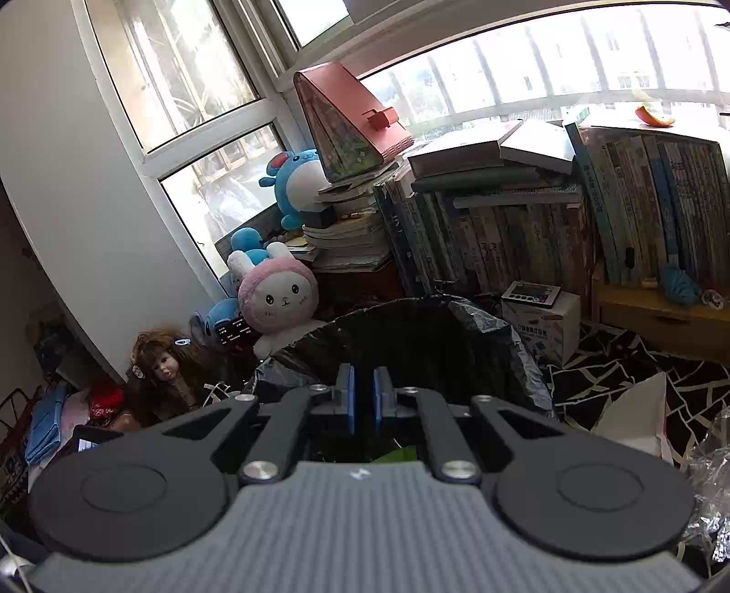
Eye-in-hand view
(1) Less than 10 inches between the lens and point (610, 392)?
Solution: no
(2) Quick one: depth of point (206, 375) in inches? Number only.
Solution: 25.8
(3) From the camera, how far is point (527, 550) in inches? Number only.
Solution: 1.4
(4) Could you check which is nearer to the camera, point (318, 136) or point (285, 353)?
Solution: point (285, 353)
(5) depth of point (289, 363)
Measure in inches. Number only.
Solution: 13.5
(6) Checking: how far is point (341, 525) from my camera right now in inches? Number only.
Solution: 1.7
